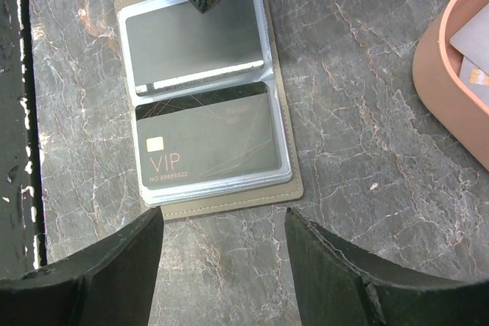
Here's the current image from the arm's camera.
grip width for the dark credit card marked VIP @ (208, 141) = 55 mm.
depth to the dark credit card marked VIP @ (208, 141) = 197 mm.
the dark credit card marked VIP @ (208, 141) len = 86 mm.
